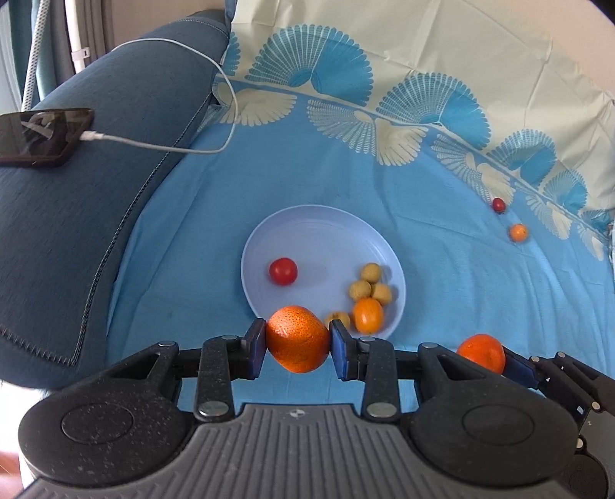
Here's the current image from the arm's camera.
Check whether the red cherry tomato at (x=283, y=271) measures more than 3 in from side to side.
nope
I want to know how far the plate at (x=329, y=243) is from the camera. [inches]
14
Give me the range from the camera to the red cherry tomato at (x=283, y=271). [inches]
12
